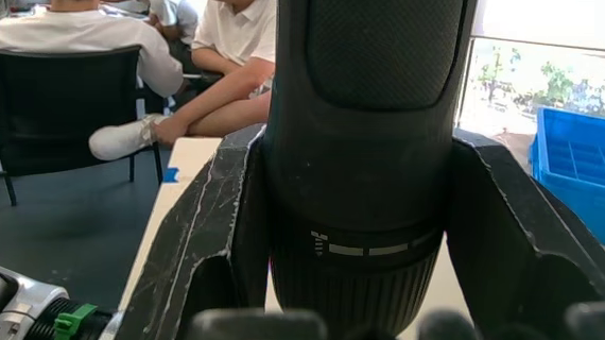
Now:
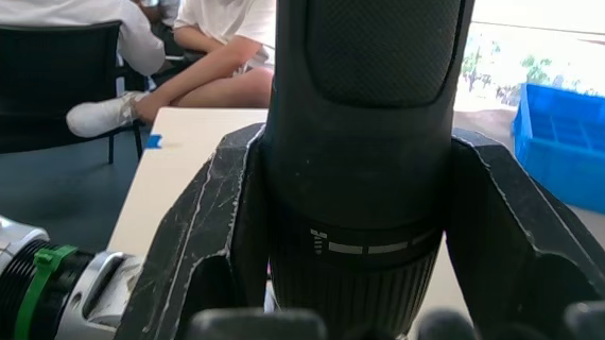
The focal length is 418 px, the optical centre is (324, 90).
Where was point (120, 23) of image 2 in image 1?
[140, 48]
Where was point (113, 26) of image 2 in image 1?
[133, 50]
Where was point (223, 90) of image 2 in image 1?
[240, 112]
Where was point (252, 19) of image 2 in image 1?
[267, 40]
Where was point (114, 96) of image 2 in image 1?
[134, 118]
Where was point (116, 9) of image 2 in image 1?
[136, 33]
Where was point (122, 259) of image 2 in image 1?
hidden
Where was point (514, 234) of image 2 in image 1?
on the gripper
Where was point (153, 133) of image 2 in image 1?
[170, 165]
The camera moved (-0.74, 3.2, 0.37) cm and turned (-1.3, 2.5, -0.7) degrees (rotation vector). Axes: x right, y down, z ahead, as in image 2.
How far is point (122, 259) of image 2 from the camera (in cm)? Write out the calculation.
In image 1: hidden, so can't triangulate
Depth by eye ≈ 25.7 cm
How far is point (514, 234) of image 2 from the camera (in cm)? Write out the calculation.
In image 1: it moves with the camera, so can't triangulate
Depth by eye ≈ 6.1 cm
